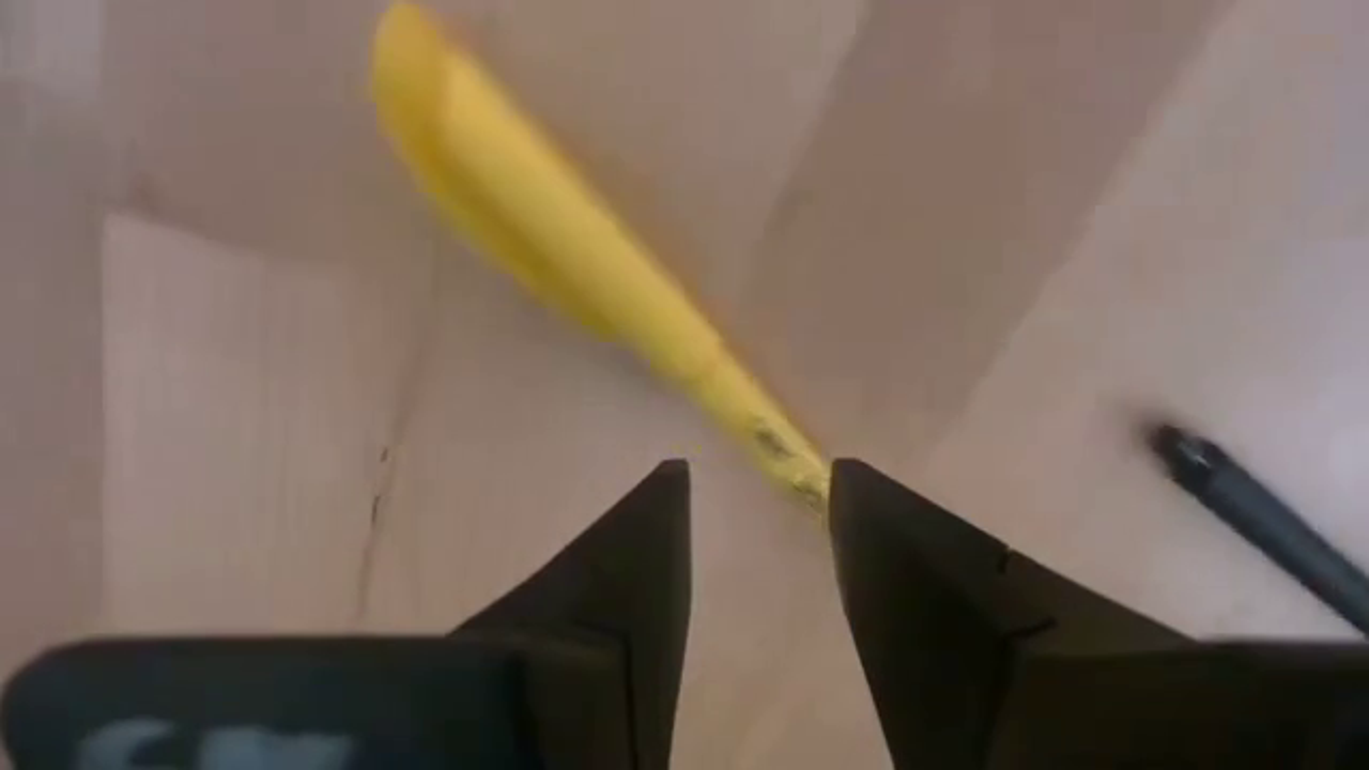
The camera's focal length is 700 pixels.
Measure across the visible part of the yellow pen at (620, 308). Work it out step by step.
True span ≈ 9.2 cm
Endpoints: (372, 45), (800, 499)
Span in the image = √((800 - 372)² + (499 - 45)²) = 624 px
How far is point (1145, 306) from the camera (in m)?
0.113
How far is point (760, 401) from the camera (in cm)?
11.0
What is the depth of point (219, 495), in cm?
11.3
